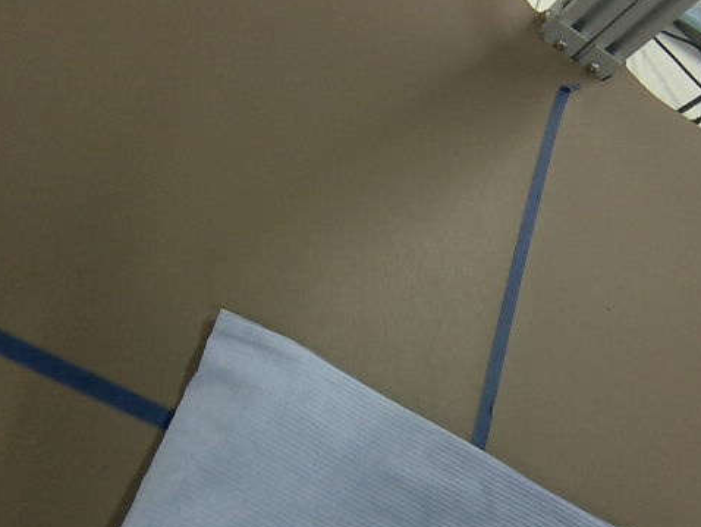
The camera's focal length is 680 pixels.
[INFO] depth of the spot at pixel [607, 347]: 17.7 inches
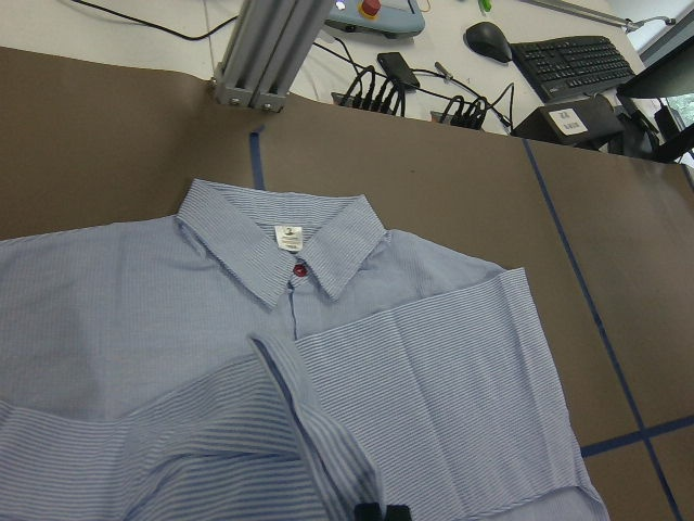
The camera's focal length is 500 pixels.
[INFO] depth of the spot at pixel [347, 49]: 30.7 inches
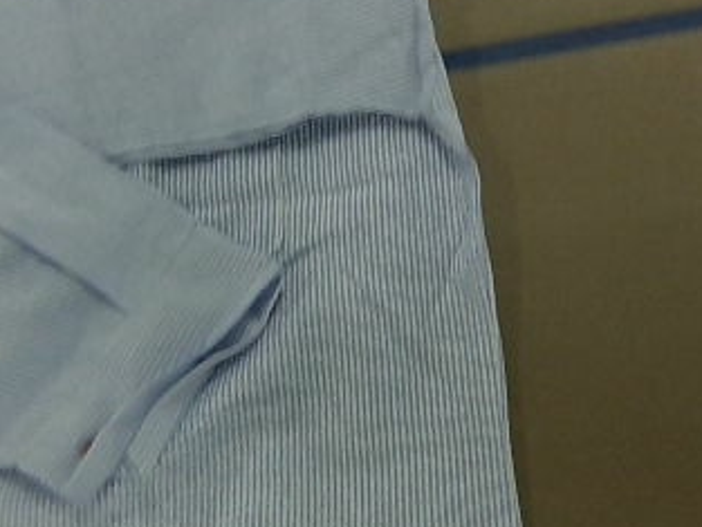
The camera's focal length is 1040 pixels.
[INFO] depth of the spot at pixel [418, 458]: 15.3 inches
